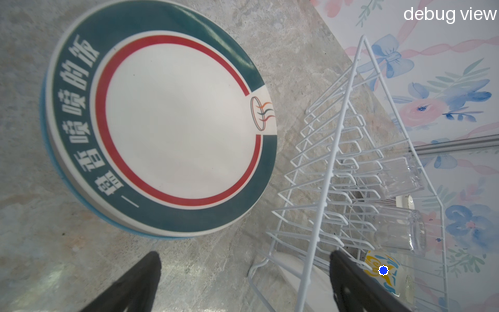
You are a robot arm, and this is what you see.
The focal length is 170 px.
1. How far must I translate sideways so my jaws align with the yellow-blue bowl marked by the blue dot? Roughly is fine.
right: 257 mm
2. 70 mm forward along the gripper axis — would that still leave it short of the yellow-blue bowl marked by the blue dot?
yep
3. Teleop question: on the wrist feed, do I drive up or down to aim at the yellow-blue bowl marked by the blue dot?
down
